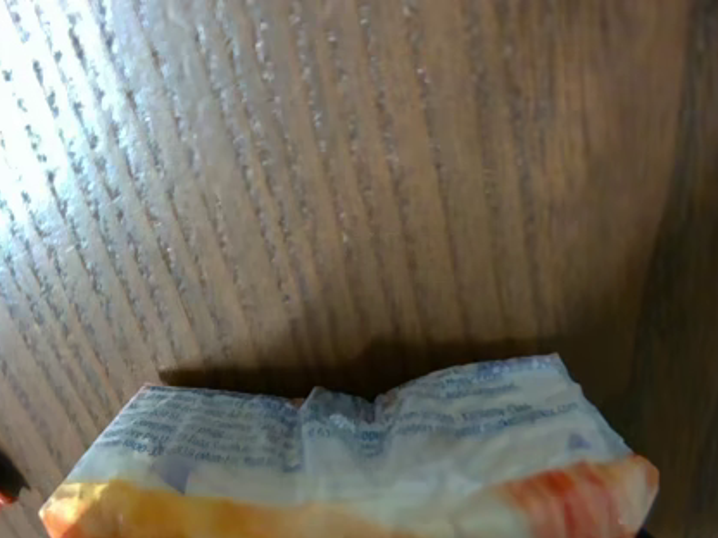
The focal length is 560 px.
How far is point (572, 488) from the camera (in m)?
0.061
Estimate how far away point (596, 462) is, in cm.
6.3
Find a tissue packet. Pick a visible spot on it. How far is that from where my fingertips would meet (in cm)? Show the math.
Where the fingertips would meet: pixel (337, 513), depth ≈ 9.5 cm
Tissue packet: pixel (437, 502), depth ≈ 6.1 cm
Ahead = object depth - fingertip depth = 6.1 - 9.5 = -3.4 cm
Right of the fingertips ≈ 1.1 cm
Down from the fingertips ≈ -1.4 cm
Distance = sqrt(ahead^2 + right^2 + down^2) = sqrt((-3.4)^2 + 1.1^2 + (-1.4)^2) = 3.8 cm
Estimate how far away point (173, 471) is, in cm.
6.6
